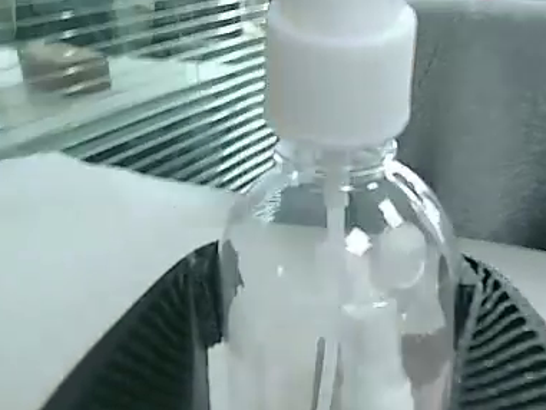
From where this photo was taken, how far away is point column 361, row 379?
11.3 centimeters, roughly.
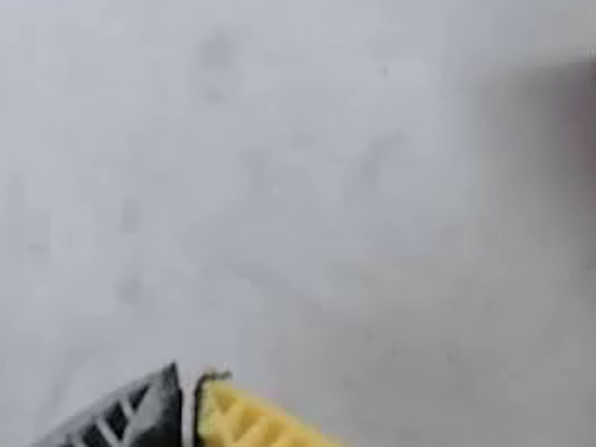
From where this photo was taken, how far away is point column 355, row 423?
19.5 centimeters, roughly.
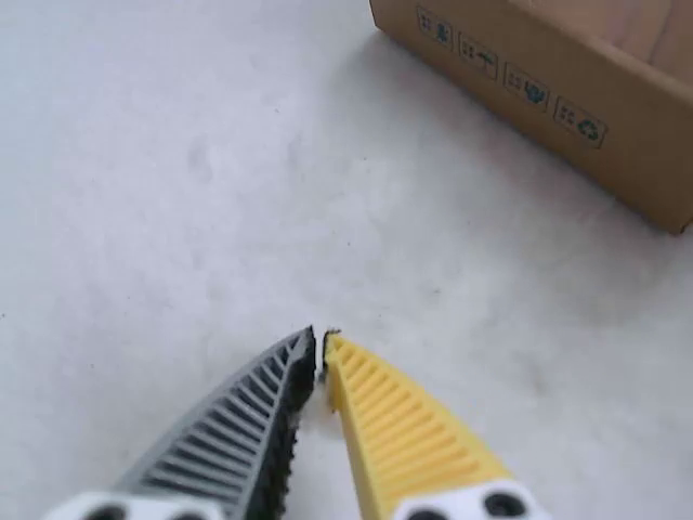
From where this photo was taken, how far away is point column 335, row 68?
22.3 centimeters, roughly.
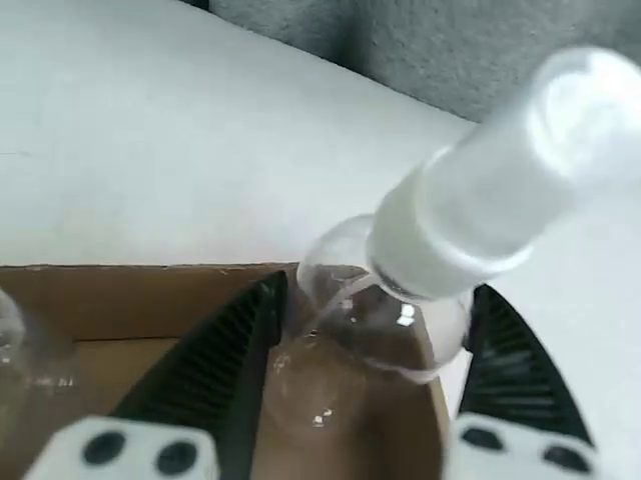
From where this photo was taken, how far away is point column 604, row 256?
27.3 centimeters, roughly.
